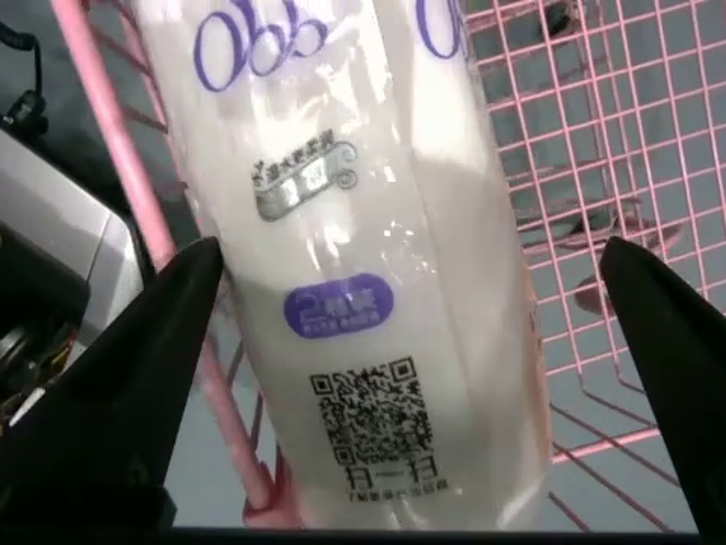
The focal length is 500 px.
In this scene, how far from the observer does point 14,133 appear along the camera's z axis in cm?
57.8

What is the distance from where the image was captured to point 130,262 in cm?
62.2

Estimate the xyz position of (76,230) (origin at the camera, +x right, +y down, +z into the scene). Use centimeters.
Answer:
(-35.0, -5.1, 60.2)

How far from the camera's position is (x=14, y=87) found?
681mm

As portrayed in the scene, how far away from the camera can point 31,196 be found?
0.589 m

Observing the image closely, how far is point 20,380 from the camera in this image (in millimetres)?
715

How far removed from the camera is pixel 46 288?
61.3cm

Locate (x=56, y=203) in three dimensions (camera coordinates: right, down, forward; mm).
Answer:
(-369, -83, 593)

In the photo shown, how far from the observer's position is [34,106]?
23.86 inches

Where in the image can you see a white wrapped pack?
(372, 227)

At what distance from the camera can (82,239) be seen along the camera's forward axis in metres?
0.606
